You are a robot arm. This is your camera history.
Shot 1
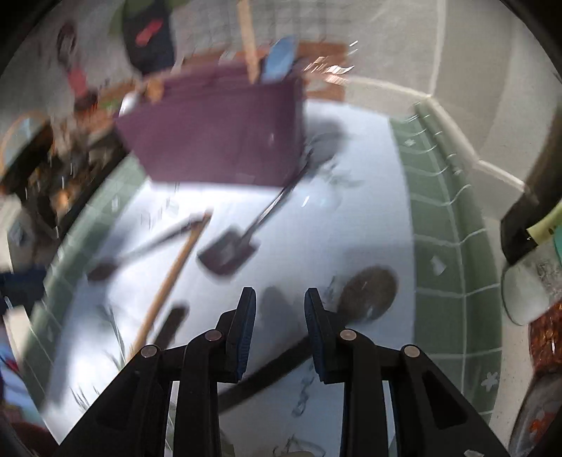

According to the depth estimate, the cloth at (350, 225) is 6.6 inches from the camera.
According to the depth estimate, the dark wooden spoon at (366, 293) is 5.3 inches from the camera.
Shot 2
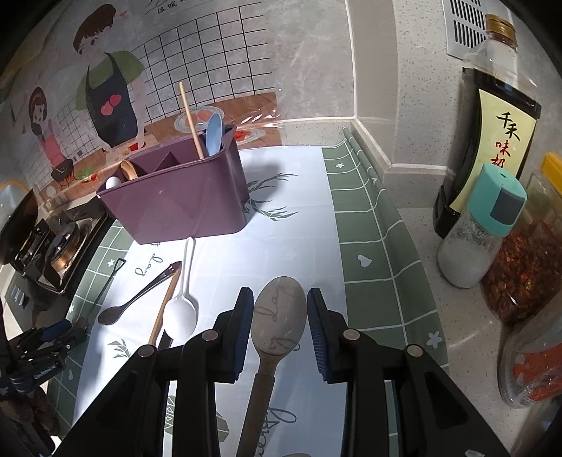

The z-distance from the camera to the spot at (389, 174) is 8.6 inches.
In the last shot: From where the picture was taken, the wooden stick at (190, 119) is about 8.3 inches away.
